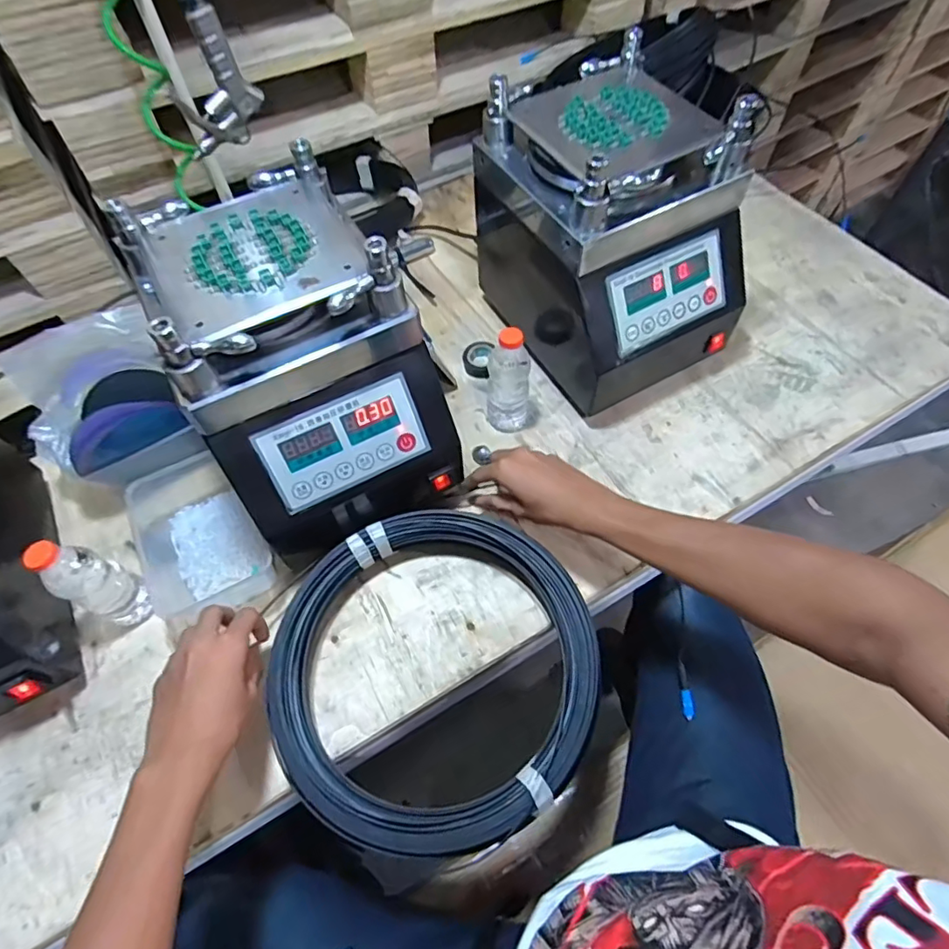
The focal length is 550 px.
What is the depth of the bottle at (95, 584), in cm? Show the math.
Edge pixels: (23, 552), (152, 613)
Actual size ~ 14.4 cm
Size in pixels = sqrt((152 - 23)**2 + (613 - 552)**2) = 143 px
Depth = focal length * actual size / size in pixels = 550 * 14.4 / 143 = 55.4 cm
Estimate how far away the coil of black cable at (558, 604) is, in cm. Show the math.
Edge pixels: (432, 510), (432, 857)
Actual size ~ 33.8 cm
Size in pixels = 857 - 510 = 347 px
Depth = focal length * actual size / size in pixels = 550 * 33.8 / 347 = 53.6 cm
